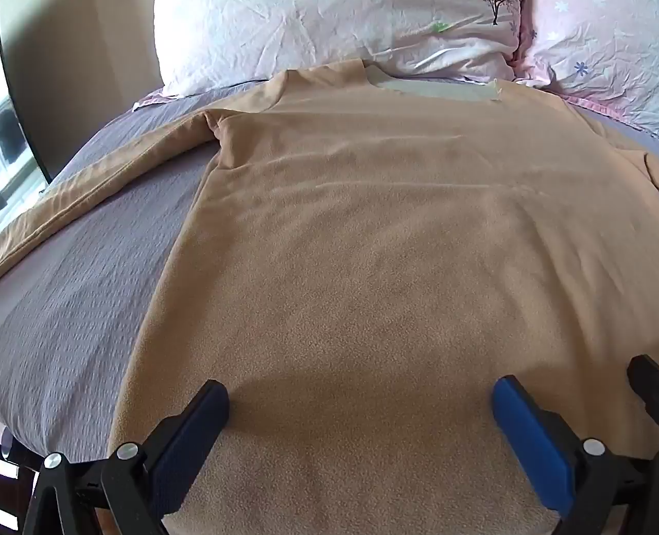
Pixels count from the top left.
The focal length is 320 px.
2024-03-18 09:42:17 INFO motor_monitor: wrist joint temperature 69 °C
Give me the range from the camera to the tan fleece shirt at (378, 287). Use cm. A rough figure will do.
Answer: 14 centimetres
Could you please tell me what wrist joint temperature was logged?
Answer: The logged wrist joint temperature was 69 °C.
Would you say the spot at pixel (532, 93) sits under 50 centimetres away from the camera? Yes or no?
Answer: Yes
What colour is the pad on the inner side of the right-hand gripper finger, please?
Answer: The pad is blue.
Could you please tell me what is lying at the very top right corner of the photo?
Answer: A pillow
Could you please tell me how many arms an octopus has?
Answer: Eight arms
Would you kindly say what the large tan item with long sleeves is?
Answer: It is a long-sleeved top, spread out flat.
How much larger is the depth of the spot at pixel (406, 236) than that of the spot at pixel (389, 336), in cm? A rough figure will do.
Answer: 4 centimetres
